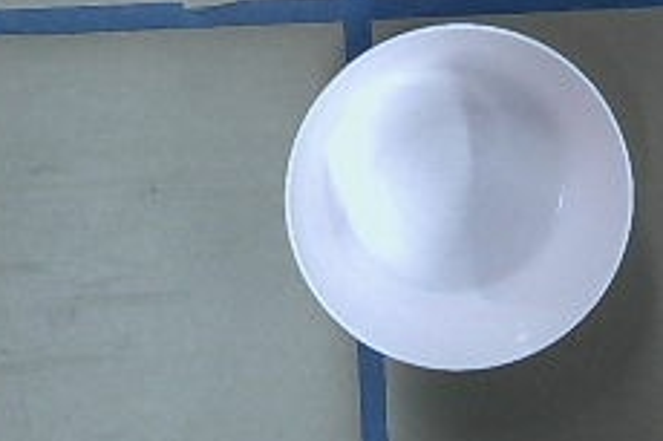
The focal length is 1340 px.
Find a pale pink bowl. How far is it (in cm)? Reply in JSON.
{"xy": [459, 197], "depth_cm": 50.0}
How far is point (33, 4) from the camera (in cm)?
49.2
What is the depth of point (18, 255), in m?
0.501
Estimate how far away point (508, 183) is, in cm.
49.9
